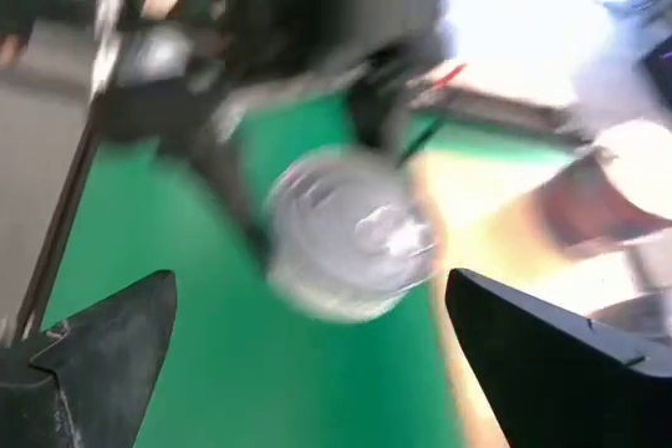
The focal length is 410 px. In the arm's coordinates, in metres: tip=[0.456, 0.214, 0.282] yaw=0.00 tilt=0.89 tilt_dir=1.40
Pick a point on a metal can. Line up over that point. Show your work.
Metal can: at (352, 235)
Where the gripper would land: (227, 406)
Offset right in the image ≈ 0.035 m
Offset up in the image ≈ 0.053 m
Image right, in the arm's axes = (cos(yaw), sin(yaw)) = (cos(0.00), sin(0.00)) = (1.000, 0.000)
Image up, in the arm's axes = (-sin(yaw), cos(yaw)) = (0.000, 1.000)
Move = offset right · image right + offset up · image up = 0.035 · (1.000, 0.000) + 0.053 · (0.000, 1.000) = (0.035, 0.053) m
Target = tip + move = (0.456, 0.214) + (0.035, 0.053) = (0.491, 0.267) m
Distance to move = √(0.035² + 0.053²) = 0.064 m
Lined up before the move (within 0.02 m)? 0.064 ≥ 0.02, so no
